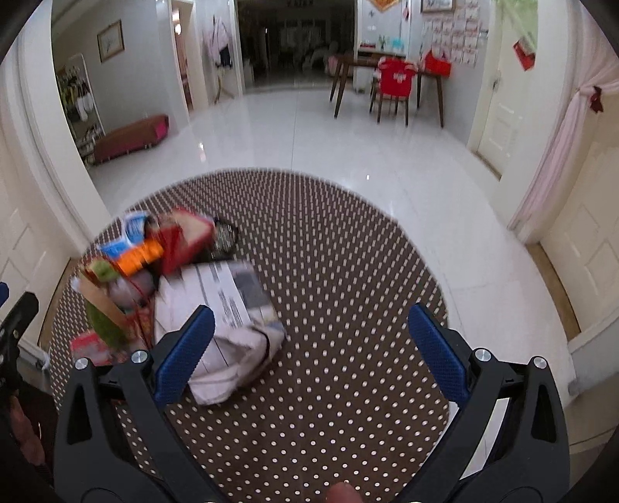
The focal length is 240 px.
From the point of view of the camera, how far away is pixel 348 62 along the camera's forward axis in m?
2.274

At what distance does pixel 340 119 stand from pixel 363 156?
0.996 meters

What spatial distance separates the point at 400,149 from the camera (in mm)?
2084

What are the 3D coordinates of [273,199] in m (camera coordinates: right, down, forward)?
(-0.056, -0.067, 0.369)

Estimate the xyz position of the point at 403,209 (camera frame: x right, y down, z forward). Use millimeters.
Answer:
(616, -213, 1476)

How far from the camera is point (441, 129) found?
262.4 cm

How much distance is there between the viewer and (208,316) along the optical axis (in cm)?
10.0

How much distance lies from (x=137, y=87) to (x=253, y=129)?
1.965 metres

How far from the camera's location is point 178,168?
199.8 cm

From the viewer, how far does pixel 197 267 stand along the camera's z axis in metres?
0.261

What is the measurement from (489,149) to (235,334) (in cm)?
293.0

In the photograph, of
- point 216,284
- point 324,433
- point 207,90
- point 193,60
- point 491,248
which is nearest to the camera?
point 324,433

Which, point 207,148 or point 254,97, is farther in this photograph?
point 254,97

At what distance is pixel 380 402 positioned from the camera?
0.568 feet

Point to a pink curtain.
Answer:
(570,129)

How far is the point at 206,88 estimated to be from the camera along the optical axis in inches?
130.64

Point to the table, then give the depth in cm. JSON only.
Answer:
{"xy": [348, 271], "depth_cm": 27.9}

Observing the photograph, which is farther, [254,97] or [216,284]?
[254,97]

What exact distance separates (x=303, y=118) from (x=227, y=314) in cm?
293.4
